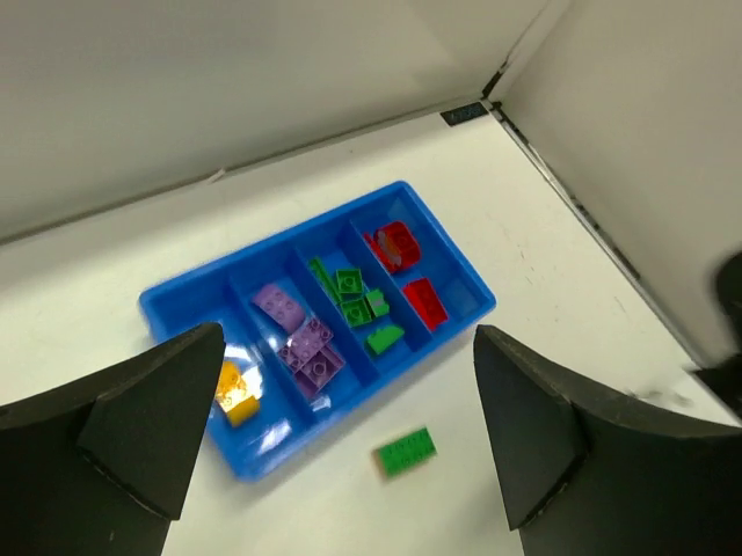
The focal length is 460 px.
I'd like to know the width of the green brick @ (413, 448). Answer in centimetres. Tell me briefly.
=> Somewhere near 3.1 centimetres.
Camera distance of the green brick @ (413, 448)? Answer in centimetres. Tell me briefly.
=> About 49.4 centimetres.
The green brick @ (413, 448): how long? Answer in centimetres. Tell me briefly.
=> around 6.5 centimetres
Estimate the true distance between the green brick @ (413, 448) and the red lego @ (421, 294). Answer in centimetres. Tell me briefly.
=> Around 18.7 centimetres.
